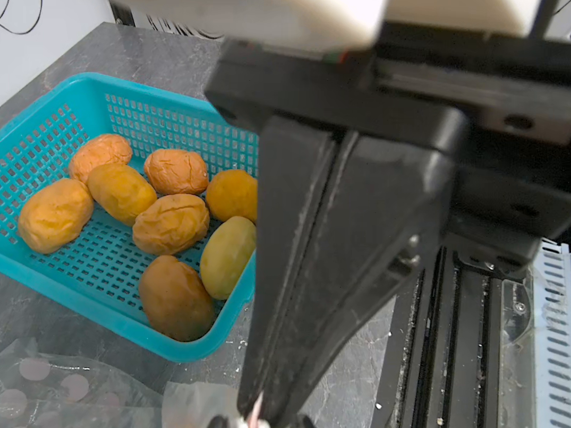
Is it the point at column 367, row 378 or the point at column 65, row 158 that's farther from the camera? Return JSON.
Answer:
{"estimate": "point at column 65, row 158"}
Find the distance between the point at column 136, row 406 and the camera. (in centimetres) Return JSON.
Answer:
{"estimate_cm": 31.6}
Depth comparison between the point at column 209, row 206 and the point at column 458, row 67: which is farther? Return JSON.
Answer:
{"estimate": "point at column 209, row 206"}
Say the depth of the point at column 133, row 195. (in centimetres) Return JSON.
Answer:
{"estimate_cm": 40.5}
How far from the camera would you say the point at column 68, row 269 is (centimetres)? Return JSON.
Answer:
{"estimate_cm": 40.5}
